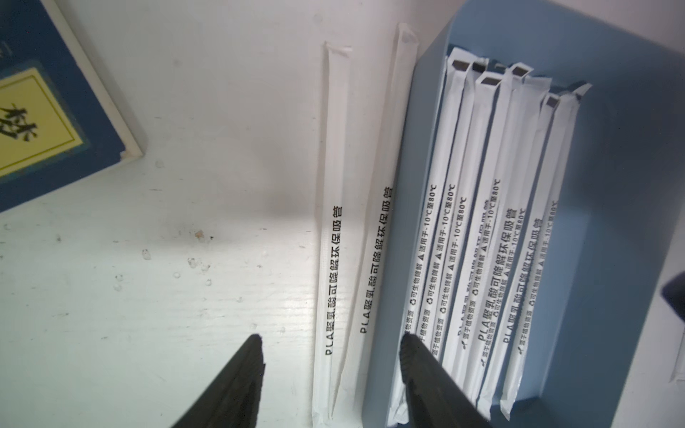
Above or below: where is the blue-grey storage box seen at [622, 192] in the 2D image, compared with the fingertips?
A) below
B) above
B
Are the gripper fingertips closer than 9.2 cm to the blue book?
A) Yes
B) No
B
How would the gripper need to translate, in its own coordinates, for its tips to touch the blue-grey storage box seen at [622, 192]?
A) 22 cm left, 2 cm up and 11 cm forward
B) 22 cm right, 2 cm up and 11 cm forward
B
